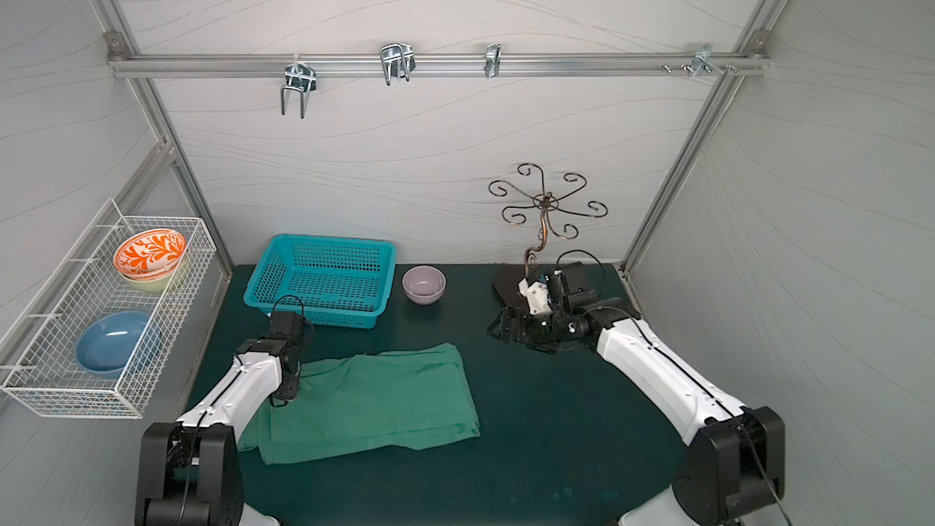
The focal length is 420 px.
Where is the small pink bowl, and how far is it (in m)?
(423, 284), 1.145 m
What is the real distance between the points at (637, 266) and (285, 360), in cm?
105.8
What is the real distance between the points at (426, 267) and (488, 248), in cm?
20.5
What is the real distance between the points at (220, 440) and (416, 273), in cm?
75.1
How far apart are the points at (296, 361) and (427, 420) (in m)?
0.341
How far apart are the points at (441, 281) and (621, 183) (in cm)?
51.7
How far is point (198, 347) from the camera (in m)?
1.108
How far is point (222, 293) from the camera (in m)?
1.208
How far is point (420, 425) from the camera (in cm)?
88.7
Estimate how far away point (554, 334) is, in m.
0.714
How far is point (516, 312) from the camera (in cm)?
76.9
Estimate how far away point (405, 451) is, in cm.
88.0
